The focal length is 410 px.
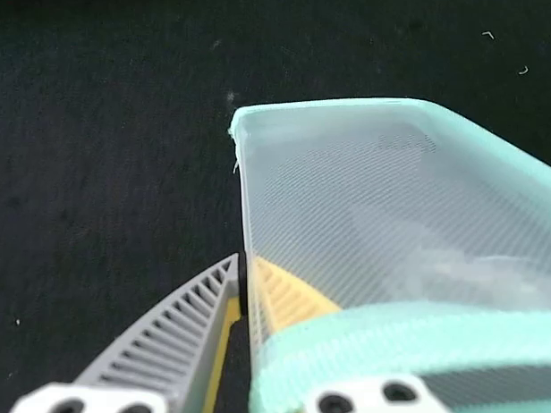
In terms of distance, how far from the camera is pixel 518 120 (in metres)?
0.23

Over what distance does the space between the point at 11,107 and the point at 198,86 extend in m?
0.10

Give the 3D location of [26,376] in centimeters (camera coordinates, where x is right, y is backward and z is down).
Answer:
(-12.6, -20.4, 8.6)

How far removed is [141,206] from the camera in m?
0.21

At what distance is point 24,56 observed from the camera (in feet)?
0.74

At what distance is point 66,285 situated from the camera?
20.9 cm

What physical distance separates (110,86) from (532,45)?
243 millimetres

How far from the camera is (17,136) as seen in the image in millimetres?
218

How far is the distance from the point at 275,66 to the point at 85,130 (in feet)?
0.36

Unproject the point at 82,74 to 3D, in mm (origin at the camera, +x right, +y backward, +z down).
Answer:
(-107, -223, -73)

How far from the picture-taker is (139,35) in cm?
22.9

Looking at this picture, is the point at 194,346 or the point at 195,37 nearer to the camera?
the point at 194,346

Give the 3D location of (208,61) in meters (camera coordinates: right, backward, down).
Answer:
(-0.037, -0.227, -0.081)

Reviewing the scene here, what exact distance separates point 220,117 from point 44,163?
0.10 meters

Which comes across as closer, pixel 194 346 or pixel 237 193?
pixel 194 346

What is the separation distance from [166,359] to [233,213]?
0.444 feet

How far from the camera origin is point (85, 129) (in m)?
0.22

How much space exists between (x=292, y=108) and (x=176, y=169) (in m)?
0.07

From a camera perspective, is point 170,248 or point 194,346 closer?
point 194,346

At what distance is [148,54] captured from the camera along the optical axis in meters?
0.23

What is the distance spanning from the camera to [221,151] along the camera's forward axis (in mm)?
220
